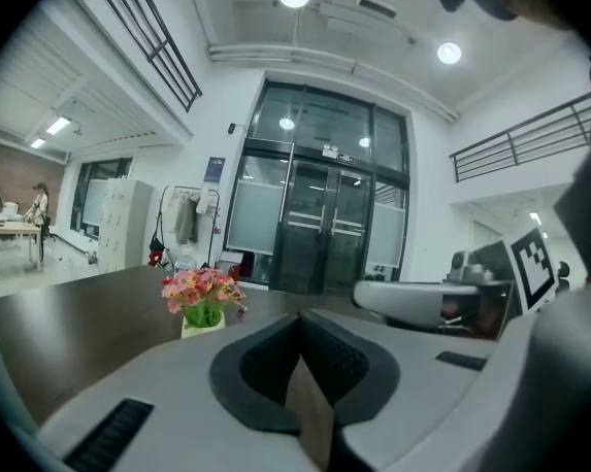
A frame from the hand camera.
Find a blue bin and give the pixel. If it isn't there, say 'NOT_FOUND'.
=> NOT_FOUND
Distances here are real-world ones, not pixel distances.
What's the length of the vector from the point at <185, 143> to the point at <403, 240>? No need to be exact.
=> 15 feet
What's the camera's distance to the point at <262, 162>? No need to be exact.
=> 9 feet
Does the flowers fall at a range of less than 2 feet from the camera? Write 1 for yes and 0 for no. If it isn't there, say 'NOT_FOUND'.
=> 1
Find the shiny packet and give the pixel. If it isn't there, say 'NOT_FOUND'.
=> NOT_FOUND
